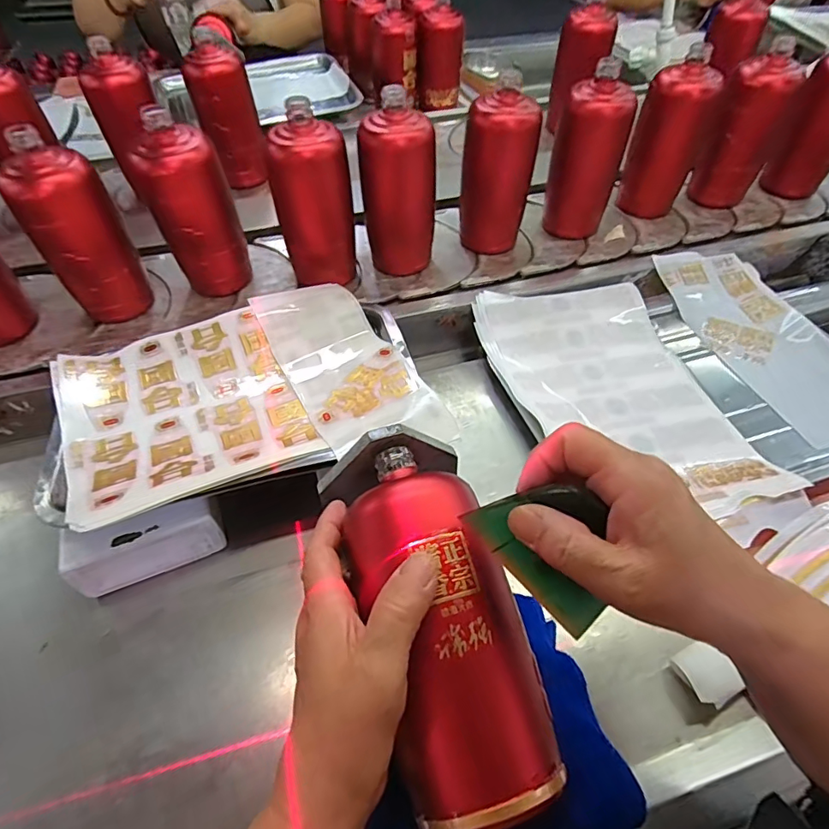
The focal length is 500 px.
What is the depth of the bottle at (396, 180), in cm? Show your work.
Endpoints: (396, 84), (396, 277)
True size ~ 21.8 cm
Apparent size = 277 - 84 = 193 px
Distance from the camera = focal length * true size / apparent size = 500 * 21.8 / 193 = 56.5 cm
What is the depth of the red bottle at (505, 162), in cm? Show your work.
Endpoints: (511, 68), (481, 254)
True size ~ 22.4 cm
Apparent size = sqrt((511 - 481)**2 + (254 - 68)**2) = 188 px
Distance from the camera = focal length * true size / apparent size = 500 * 22.4 / 188 = 59.6 cm
